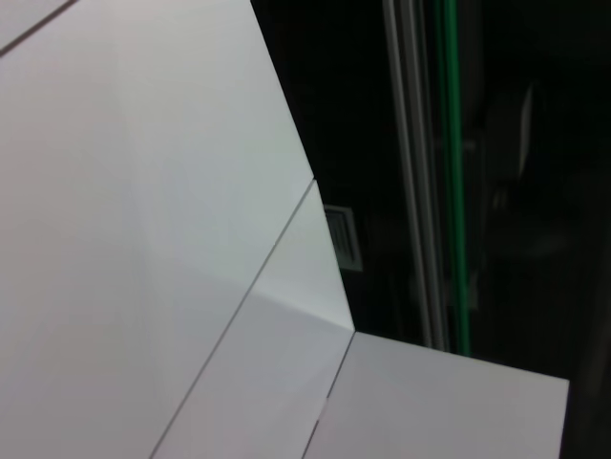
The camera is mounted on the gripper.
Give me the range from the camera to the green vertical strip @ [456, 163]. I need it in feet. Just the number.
9.1
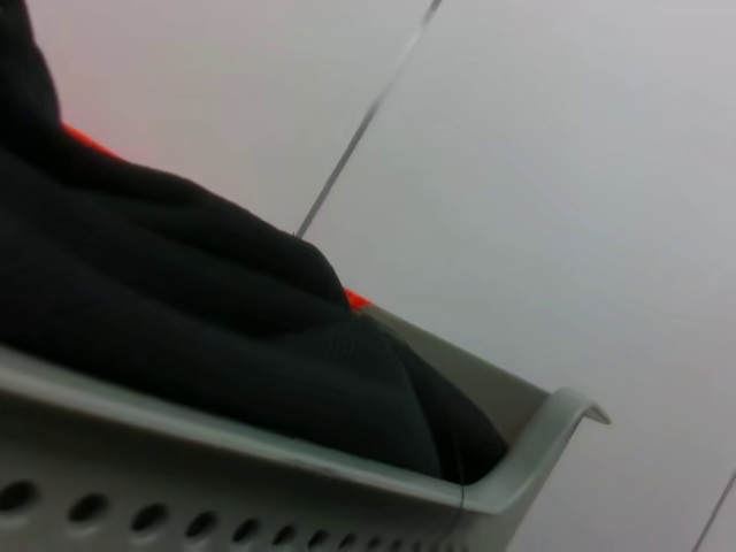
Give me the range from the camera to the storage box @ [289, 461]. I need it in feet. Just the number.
0.3
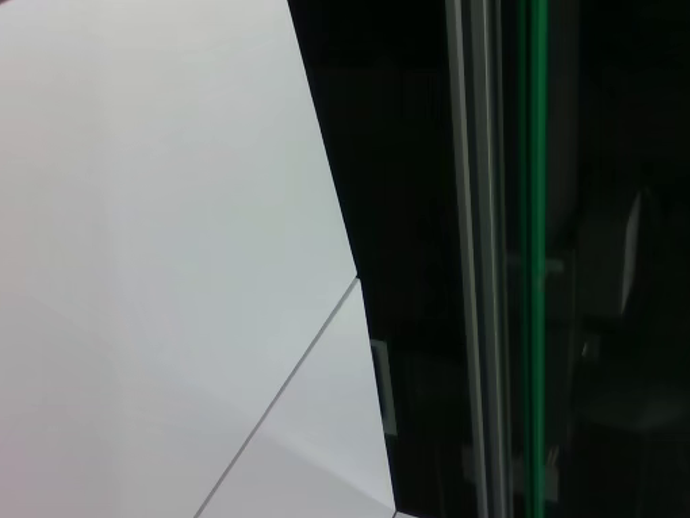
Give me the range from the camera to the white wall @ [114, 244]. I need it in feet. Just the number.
1.9
